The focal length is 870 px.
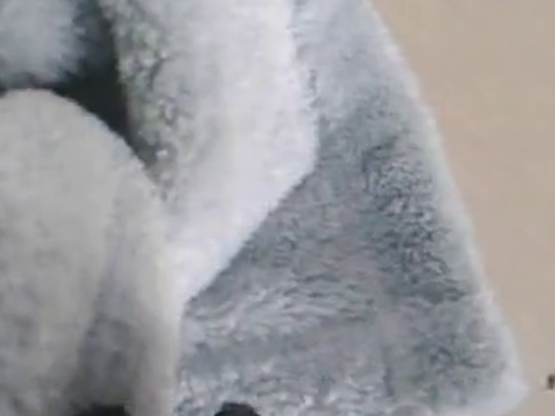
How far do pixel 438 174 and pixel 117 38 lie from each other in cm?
6.9

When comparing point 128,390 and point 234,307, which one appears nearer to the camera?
point 128,390

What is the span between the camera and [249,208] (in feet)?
0.490

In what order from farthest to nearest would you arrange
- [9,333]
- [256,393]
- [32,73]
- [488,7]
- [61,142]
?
[488,7] > [256,393] > [32,73] > [61,142] > [9,333]

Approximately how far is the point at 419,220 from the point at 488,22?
55mm

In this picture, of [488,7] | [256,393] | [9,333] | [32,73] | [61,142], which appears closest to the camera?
[9,333]

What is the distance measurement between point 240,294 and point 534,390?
5.8 centimetres

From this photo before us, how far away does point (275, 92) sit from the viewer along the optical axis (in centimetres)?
15.5

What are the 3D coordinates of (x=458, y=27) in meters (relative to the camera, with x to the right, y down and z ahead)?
(0.038, -0.038, 0.194)

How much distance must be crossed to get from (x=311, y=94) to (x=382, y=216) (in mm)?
27

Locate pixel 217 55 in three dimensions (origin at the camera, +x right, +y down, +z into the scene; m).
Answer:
(-0.009, -0.023, 0.134)

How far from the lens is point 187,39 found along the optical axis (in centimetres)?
12.9

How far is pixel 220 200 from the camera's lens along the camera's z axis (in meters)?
0.137

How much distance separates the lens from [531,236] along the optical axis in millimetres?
180

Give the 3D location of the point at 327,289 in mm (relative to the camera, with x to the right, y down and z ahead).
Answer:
(9, 15, 164)

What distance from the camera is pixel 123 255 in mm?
115

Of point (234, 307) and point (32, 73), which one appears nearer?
point (32, 73)

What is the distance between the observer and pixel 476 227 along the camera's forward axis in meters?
0.180

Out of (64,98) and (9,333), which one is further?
(64,98)

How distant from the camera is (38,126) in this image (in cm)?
11.2

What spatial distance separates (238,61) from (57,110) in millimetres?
33

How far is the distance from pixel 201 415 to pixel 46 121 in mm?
67

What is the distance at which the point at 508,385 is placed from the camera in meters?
0.153
